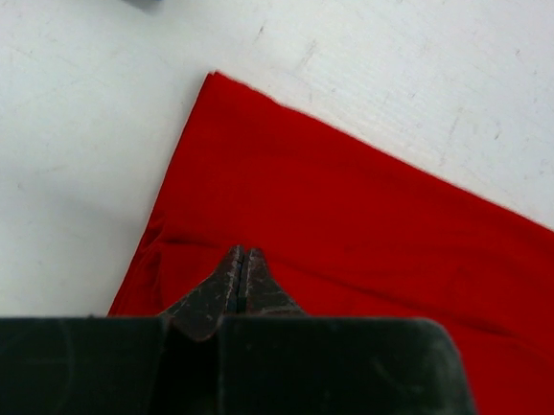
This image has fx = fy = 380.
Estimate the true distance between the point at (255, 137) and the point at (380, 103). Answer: 0.084 meters.
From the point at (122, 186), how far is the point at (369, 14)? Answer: 0.182 meters.
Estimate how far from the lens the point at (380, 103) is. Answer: 0.238 meters.
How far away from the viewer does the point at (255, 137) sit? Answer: 0.217 meters.
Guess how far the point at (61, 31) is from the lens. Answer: 0.195 meters.
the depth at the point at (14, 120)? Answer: 0.190 meters.
